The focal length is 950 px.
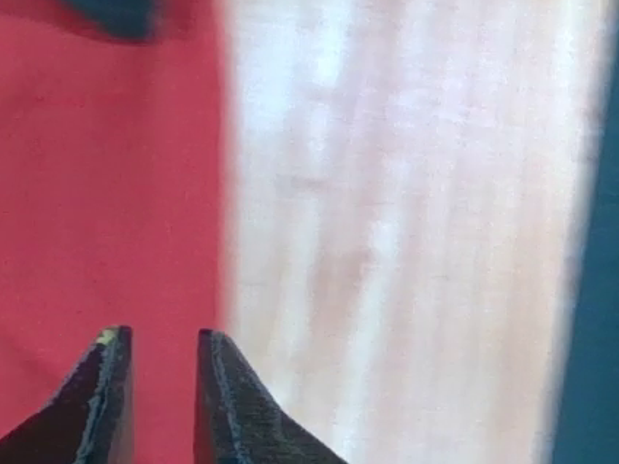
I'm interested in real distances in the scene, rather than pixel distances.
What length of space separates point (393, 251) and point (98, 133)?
8.7cm

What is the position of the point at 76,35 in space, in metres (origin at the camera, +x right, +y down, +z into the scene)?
(-0.064, -0.054, 0.254)

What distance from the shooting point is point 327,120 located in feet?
0.867

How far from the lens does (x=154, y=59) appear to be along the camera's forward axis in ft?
0.843

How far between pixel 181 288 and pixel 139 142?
0.041 meters

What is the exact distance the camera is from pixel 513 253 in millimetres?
270

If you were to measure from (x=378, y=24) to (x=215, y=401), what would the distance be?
17.5 cm

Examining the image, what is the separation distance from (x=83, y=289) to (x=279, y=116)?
7.2 centimetres

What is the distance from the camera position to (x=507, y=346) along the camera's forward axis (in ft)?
0.883

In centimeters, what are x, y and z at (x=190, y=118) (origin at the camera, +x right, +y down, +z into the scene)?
(-3.3, -3.1, 25.8)

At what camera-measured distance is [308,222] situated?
10.36 inches

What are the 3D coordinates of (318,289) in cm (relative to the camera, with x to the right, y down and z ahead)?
(0.2, 1.6, 26.3)

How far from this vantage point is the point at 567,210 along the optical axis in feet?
0.892

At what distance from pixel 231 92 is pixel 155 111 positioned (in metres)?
0.022

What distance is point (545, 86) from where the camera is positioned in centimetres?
27.2

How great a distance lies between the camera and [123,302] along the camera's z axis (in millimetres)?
254

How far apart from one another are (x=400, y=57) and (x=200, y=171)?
63 millimetres

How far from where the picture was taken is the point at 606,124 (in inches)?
10.81
